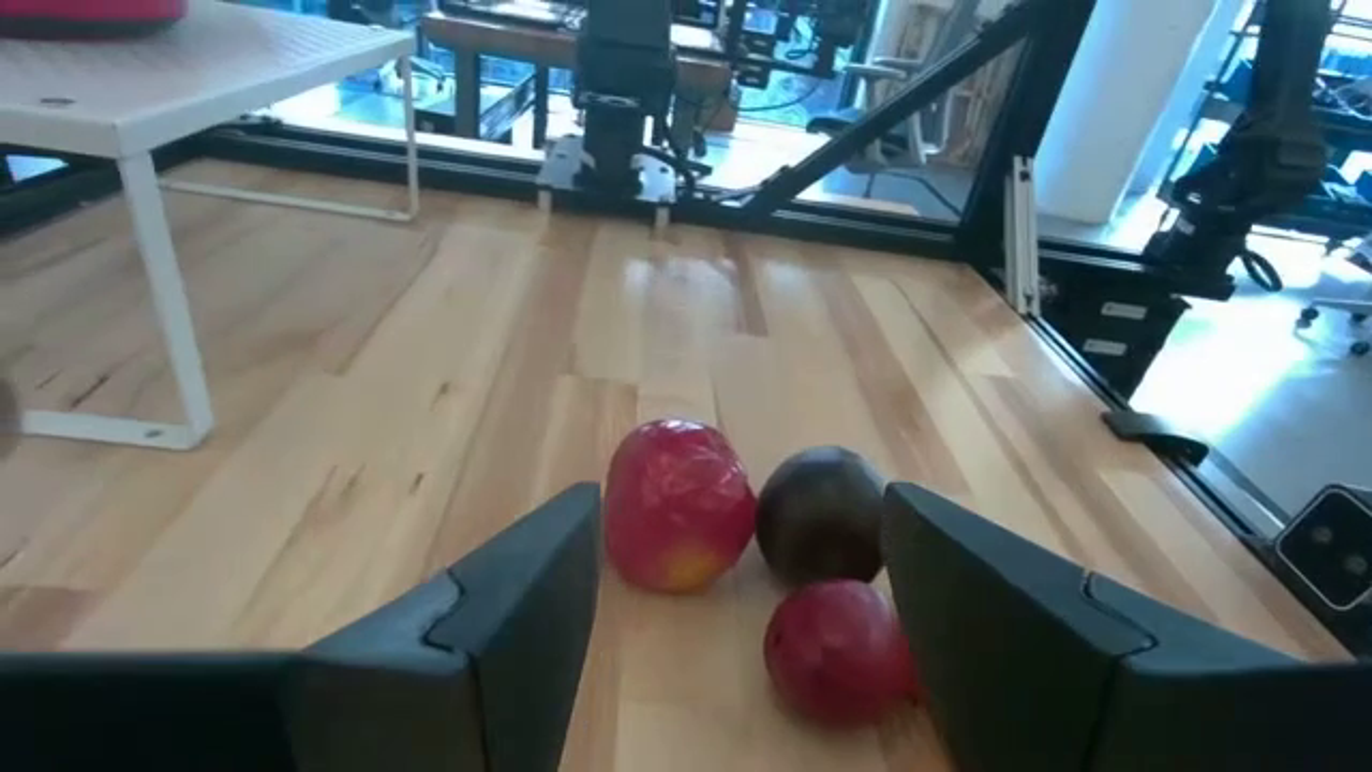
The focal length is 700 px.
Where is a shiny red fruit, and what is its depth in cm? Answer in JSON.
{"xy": [676, 505], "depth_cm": 24.9}
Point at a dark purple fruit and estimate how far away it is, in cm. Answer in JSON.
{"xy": [826, 515], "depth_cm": 25.8}
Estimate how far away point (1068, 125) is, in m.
3.534
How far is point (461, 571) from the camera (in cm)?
7.3
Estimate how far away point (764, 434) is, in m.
0.375
